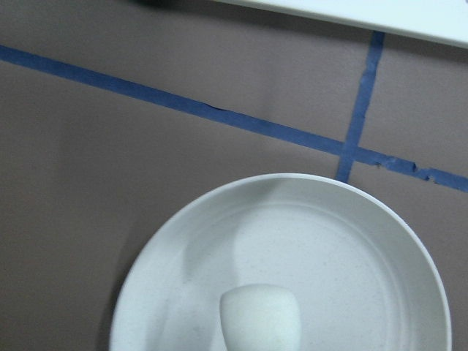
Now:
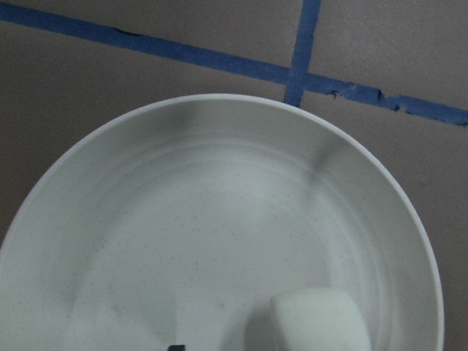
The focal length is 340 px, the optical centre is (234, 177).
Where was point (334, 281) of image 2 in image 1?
[367, 315]
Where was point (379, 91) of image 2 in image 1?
[414, 164]
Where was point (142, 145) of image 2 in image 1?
[229, 204]
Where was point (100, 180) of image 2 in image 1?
[195, 229]
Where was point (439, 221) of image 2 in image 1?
[452, 271]
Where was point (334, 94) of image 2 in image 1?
[378, 165]
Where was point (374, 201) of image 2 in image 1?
[405, 258]
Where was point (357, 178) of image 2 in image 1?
[393, 239]
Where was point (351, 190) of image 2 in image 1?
[387, 247]
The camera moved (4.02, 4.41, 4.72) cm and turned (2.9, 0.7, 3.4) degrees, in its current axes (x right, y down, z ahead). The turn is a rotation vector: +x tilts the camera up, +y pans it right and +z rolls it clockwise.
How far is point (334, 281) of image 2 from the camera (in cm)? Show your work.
Same point in image 1: (367, 315)
Lens distortion: small
With the camera's turn undone = (367, 315) rotated by (-2.9, -0.7, -3.4) degrees = (374, 326)
Shift in y = 326 - 281 = 45 px
Pixels from centre = 326 - 177 = 149 px
Depth = (focal length * move down - pixels from centre * move ahead) / shift = (340 * 4.41 - 149 * 4.72) / 45 = (1499.4 - 703.28) / 45 = 796.12 / 45 = 17.7 cm
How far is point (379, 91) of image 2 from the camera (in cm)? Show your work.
Same point in image 1: (414, 164)
Lens distortion: small
With the camera's turn undone = (414, 164) rotated by (-2.9, -0.7, -3.4) degrees = (408, 171)
Shift in y = 171 - 91 = 80 px
Pixels from centre = 171 - 177 = -6 px
Depth = (focal length * move down - pixels from centre * move ahead) / shift = (340 * 4.41 - (-6) * 4.72) / 80 = (1499.4 - (-28.32)) / 80 = 1527.72 / 80 = 19.1 cm
